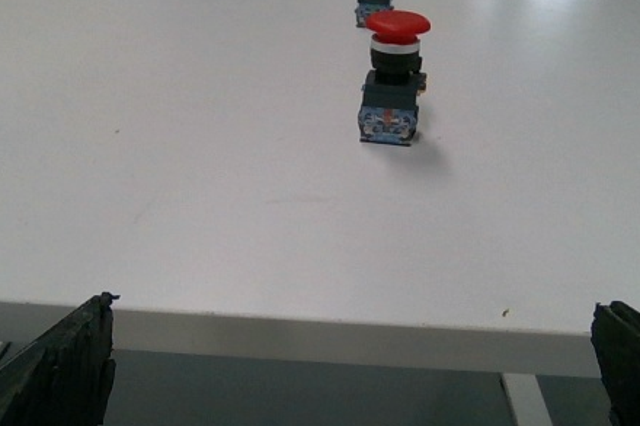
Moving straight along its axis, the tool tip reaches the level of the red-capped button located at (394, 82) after 26.3 centimetres.
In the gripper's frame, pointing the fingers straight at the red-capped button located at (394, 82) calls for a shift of 5.1 centimetres to the right and 5.3 centimetres down.
